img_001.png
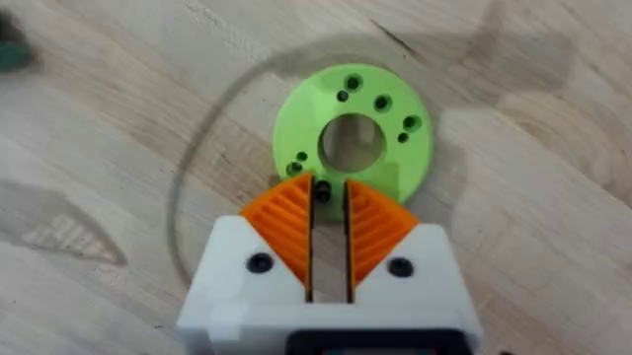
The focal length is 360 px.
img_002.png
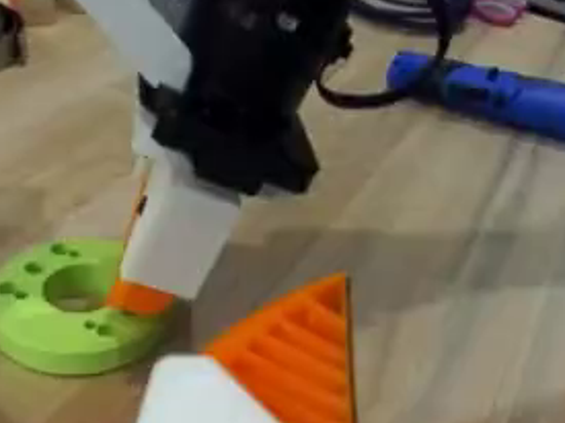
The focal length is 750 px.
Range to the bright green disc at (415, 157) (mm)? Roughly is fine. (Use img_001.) 196 mm.
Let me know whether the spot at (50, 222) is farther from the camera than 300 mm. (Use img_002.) Yep.
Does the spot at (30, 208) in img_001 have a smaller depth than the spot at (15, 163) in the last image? Yep.
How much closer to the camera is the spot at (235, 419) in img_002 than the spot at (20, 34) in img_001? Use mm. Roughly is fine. 69 mm.
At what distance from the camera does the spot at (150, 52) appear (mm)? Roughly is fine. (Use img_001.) 210 mm.
